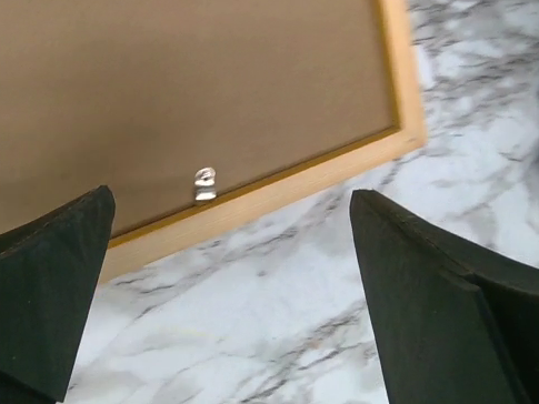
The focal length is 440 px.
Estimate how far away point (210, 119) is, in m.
0.21
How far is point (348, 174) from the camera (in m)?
0.24
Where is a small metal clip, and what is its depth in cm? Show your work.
Pixel: (203, 180)
Endpoints: (205, 168), (205, 201)
Size in the image = 201 - 168 = 33 px
True size ≈ 1.7 cm
Distance = focal length * true size / size in the image = 440 * 1.7 / 33 = 22.7 cm
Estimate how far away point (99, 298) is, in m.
0.22
